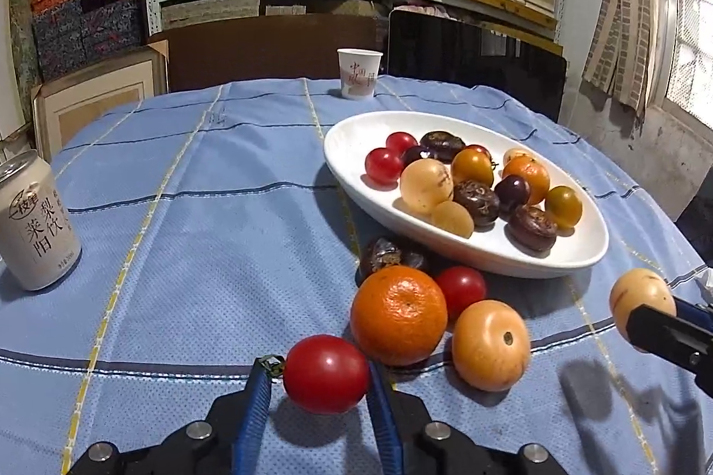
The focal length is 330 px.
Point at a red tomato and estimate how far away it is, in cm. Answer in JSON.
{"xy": [325, 374], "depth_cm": 10.8}
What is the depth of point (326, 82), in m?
0.551
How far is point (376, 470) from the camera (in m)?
0.120
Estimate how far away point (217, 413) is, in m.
0.088
